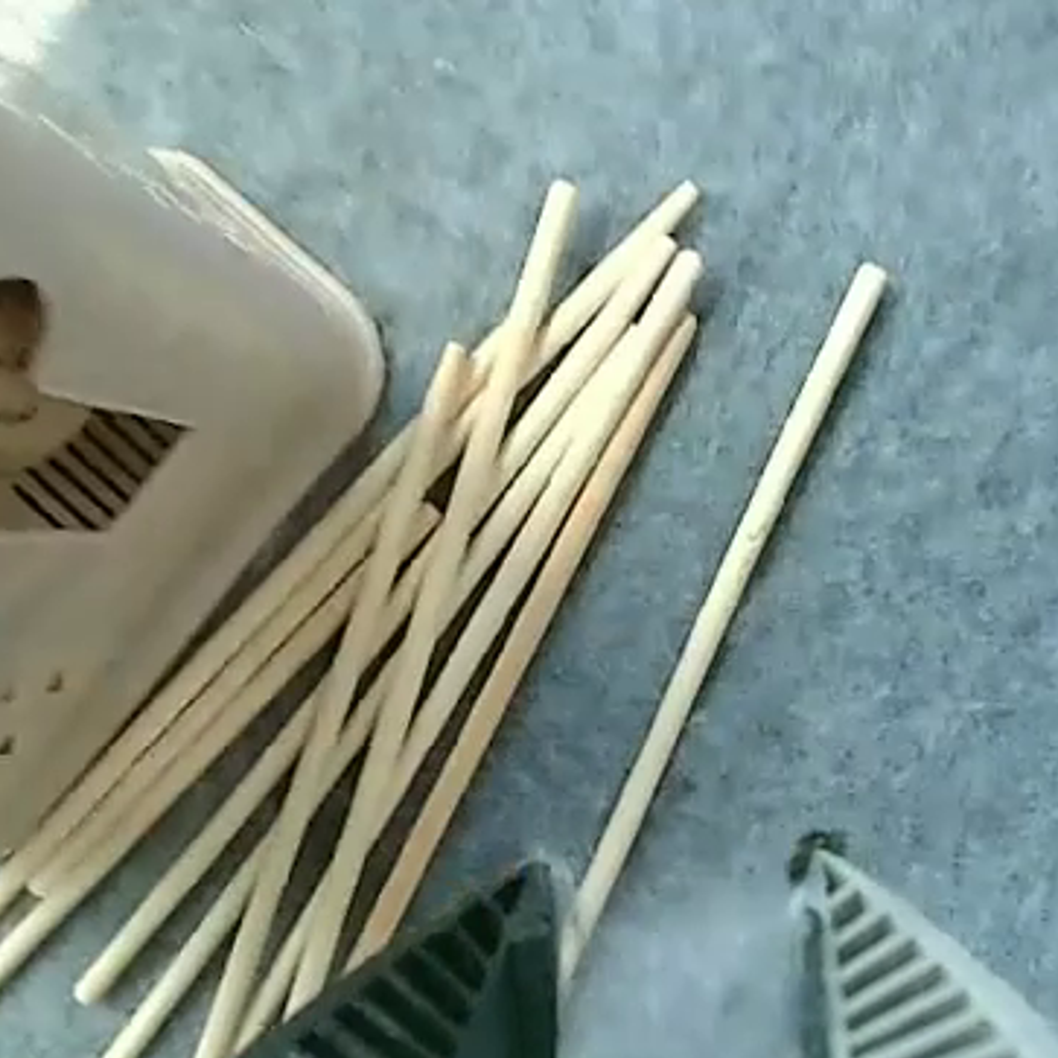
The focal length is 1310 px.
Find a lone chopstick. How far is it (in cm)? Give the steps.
Position in the image: (735, 584)
Endpoints: (577, 923), (876, 265)
Size in pixels = √((876 - 577)² + (923 - 265)²) = 723 px
Real size ≈ 13.4 cm
Depth = focal length × real size / size in pixels = 1310 × 13.4 / 723 = 24.3 cm
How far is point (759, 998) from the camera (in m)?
0.253
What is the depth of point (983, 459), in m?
0.239
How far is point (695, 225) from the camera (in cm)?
24.3
